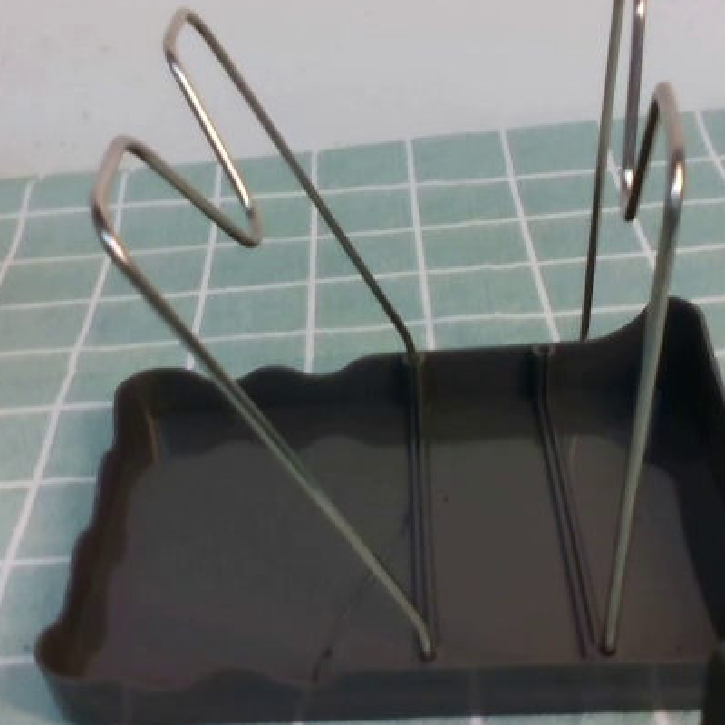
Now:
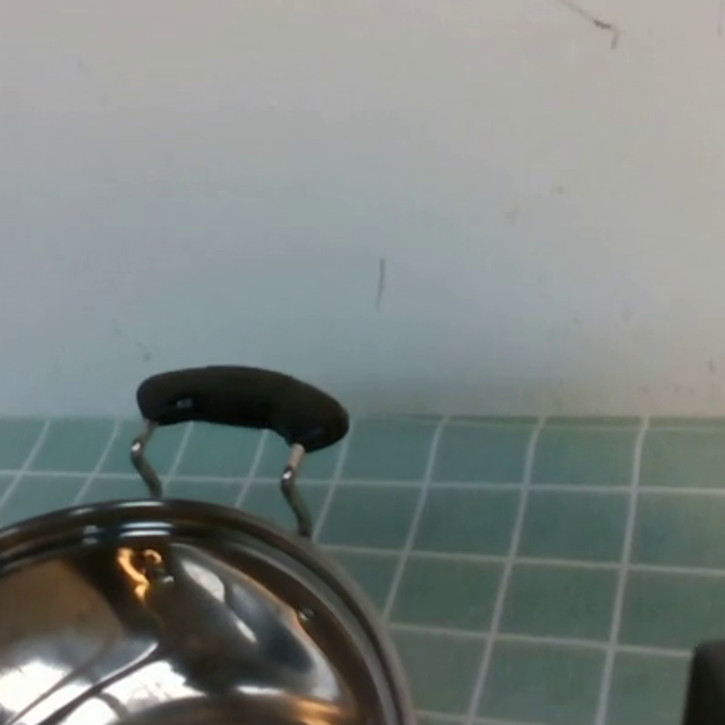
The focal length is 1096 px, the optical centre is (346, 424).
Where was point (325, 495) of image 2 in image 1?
out of view
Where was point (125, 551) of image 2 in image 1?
out of view
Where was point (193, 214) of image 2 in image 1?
out of view
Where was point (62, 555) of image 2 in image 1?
out of view
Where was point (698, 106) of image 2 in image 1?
out of view
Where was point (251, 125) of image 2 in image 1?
out of view
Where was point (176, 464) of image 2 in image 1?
out of view
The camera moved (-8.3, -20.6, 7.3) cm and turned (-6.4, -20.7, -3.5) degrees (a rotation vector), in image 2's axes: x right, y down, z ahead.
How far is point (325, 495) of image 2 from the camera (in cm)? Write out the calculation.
Match in image 1: out of view, so can't triangulate
Depth by eye ≈ 55.2 cm
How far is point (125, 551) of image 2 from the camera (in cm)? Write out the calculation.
Match in image 1: out of view, so can't triangulate
Depth by eye ≈ 39.8 cm
